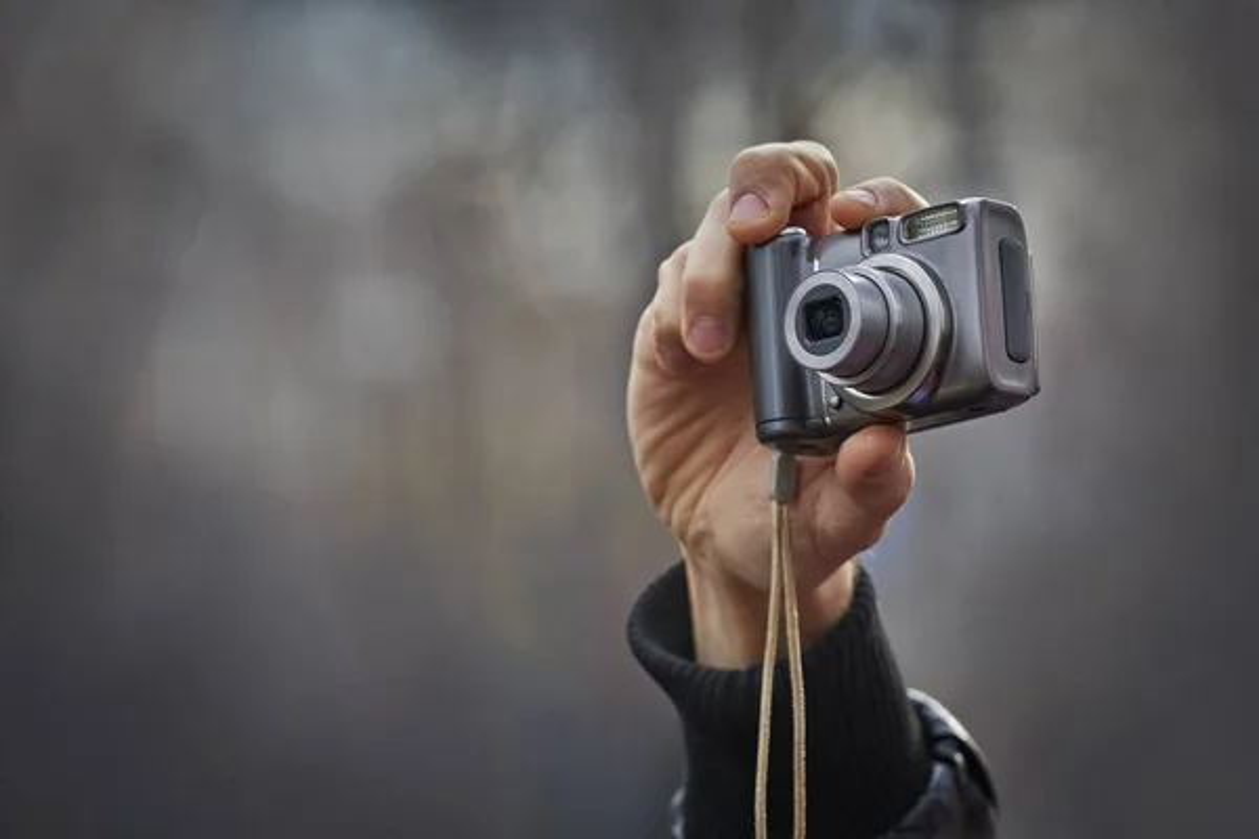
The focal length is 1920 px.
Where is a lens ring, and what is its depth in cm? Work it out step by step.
Location: (930, 338)
Edge pixels: (890, 407), (924, 267)
Span in pixels = √((924 - 890)² + (407 - 267)²) = 144 px
True span ≈ 4.5 cm
Distance = focal length × true span / span in pixels = 1920 × 4.5 / 144 = 60.0 cm
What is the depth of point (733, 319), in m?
0.671
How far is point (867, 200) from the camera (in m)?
0.664
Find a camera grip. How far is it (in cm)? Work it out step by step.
Location: (771, 340)
Edge pixels: (773, 240), (777, 439)
Span in pixels = √((777 - 773)² + (439 - 240)²) = 199 px
True span ≈ 6.8 cm
Distance = focal length × true span / span in pixels = 1920 × 6.8 / 199 = 65.6 cm
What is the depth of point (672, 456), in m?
0.752
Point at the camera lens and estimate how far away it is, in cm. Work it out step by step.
Location: (857, 326)
Edge pixels: (787, 313), (922, 340)
Span in pixels = √((922 - 787)² + (340 - 313)²) = 138 px
True span ≈ 4.2 cm
Distance = focal length × true span / span in pixels = 1920 × 4.2 / 138 = 58.4 cm
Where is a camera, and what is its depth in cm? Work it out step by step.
Location: (890, 326)
Edge pixels: (752, 370), (1031, 280)
Span in pixels = √((1031 - 752)² + (370 - 280)²) = 293 px
True span ≈ 9.1 cm
Distance = focal length × true span / span in pixels = 1920 × 9.1 / 293 = 59.6 cm
